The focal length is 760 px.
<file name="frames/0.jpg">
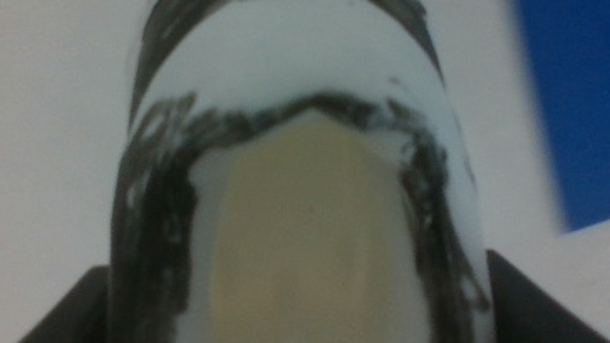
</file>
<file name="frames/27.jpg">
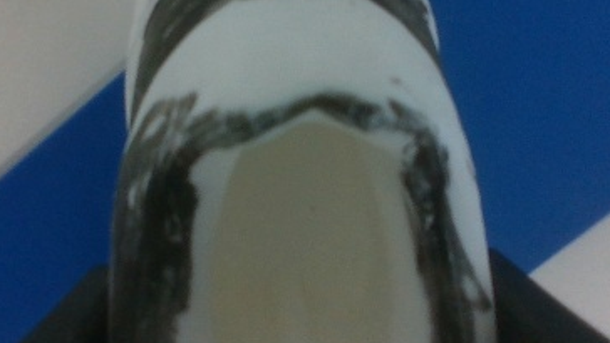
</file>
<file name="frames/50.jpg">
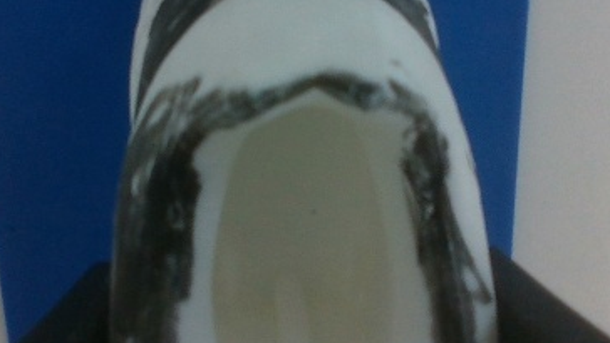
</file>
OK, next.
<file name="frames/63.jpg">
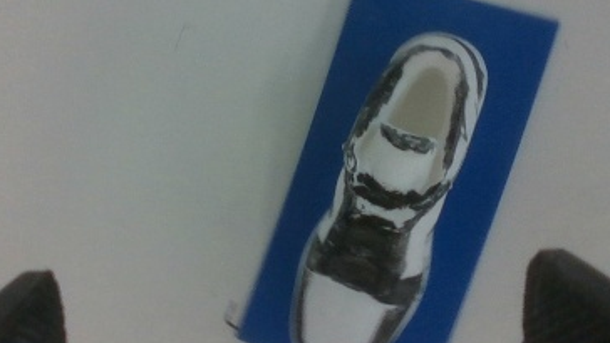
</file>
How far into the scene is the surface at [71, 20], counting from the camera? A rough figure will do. about 42 centimetres
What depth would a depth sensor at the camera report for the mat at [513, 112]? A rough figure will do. about 36 centimetres
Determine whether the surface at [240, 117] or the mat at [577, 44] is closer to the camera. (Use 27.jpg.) the surface at [240, 117]
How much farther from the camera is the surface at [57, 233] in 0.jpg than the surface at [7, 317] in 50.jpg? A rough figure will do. 7 centimetres
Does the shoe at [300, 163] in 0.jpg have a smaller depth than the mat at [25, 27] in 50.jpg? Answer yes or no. yes
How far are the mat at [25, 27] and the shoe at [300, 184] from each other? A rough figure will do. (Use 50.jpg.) about 6 centimetres
